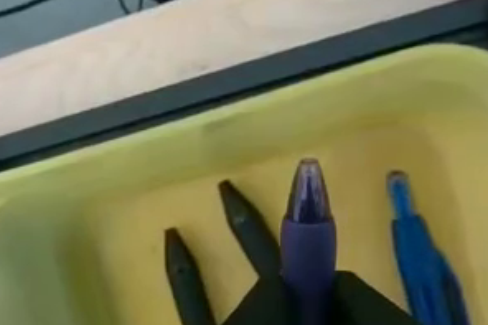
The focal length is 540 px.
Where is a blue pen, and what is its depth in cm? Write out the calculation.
Position in the image: (429, 281)
Endpoints: (399, 272), (445, 258)
Size in the image = √((445 − 399)² + (272 − 258)²) = 48 px
Actual size ≈ 1.3 cm
Depth = focal length × actual size ÷ size in the image = 540 × 1.3 ÷ 48 = 14.6 cm
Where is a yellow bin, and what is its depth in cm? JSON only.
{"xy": [42, 315], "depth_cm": 14.4}
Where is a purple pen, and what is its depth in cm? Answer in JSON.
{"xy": [309, 230], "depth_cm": 9.4}
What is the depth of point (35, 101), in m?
0.169
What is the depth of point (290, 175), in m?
0.154
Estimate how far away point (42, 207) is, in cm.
15.1
